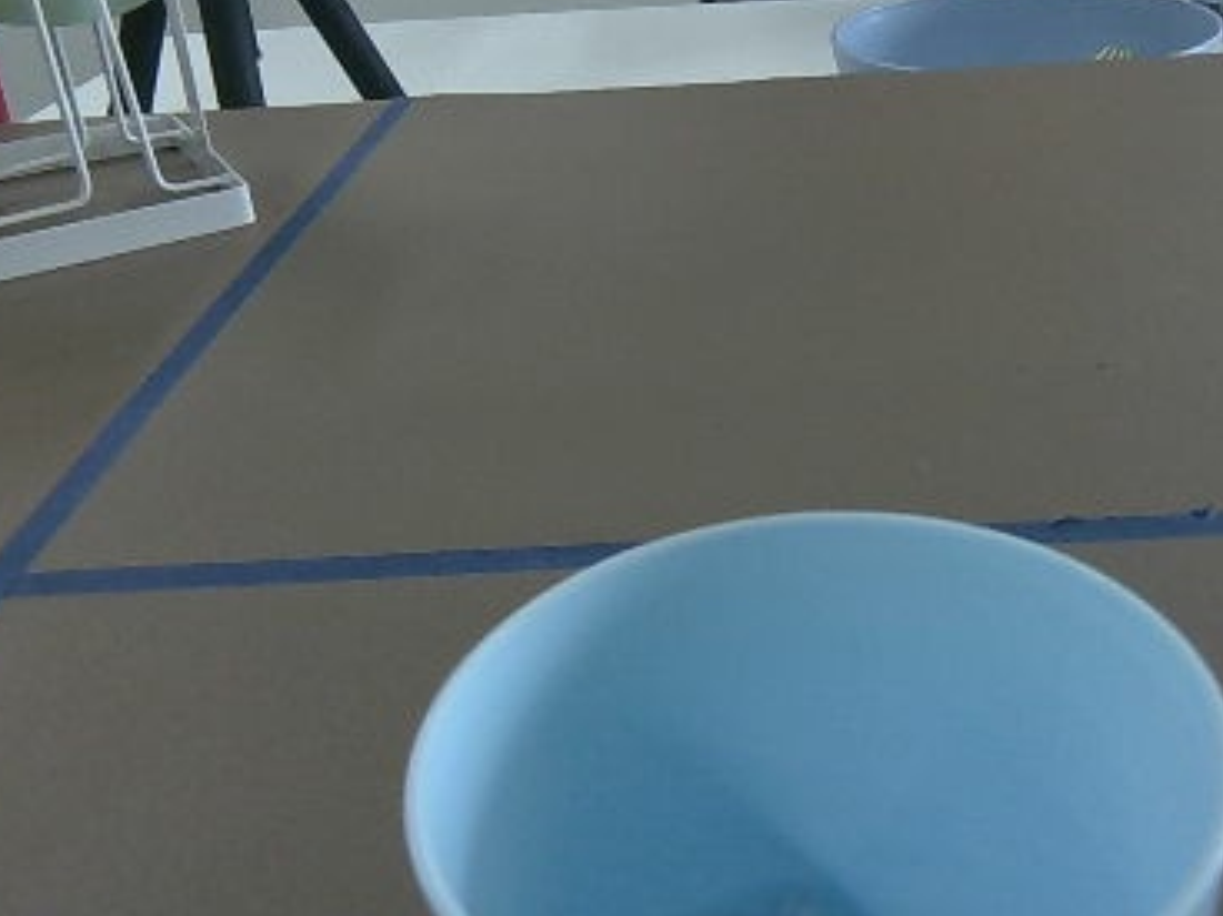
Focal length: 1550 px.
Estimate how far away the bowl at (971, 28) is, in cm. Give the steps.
Physical size ≈ 19.5 cm
Opposite edges: (833, 35), (1216, 15)
Size in pixels = √((1216 - 833)² + (35 - 15)²) = 384 px
Depth = focal length · physical size / size in pixels = 1550 · 19.5 / 384 = 78.7 cm
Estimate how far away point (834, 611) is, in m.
0.180
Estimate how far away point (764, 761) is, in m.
0.184
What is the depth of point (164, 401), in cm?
42.4
